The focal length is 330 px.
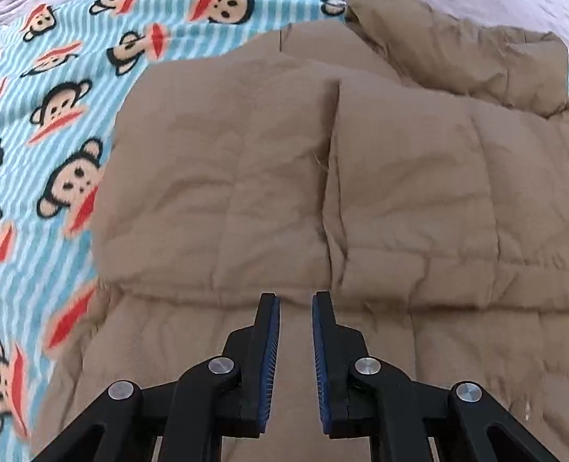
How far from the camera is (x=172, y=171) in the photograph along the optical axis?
18.3 centimetres

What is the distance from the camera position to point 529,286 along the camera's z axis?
15.6 centimetres

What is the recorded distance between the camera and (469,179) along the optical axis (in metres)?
0.170

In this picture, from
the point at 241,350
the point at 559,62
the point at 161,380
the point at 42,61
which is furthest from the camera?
the point at 42,61

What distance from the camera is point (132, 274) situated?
171 mm

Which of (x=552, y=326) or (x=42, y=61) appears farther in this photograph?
(x=42, y=61)

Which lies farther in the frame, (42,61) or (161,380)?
(42,61)

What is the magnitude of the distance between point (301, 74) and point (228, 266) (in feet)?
0.439

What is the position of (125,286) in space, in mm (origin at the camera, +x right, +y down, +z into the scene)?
(-92, 32, 171)

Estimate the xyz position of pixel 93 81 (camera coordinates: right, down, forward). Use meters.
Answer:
(-0.197, -0.150, 0.269)

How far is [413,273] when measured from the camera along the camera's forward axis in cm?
16.4

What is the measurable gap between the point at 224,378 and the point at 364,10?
280 mm

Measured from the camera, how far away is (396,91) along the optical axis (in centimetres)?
18.8

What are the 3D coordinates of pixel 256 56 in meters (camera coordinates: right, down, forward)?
(-0.021, -0.124, 0.211)

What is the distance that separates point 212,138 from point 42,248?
0.513ft

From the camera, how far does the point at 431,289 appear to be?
0.539 feet

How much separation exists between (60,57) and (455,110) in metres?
0.413

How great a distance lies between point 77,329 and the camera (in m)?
0.171

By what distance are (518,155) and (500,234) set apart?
2.39 inches

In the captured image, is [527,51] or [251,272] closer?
[251,272]

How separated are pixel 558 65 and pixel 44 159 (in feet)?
1.625

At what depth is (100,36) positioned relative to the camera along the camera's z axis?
11.35 inches

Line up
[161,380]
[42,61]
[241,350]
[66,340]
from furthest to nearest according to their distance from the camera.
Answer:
[42,61], [66,340], [161,380], [241,350]
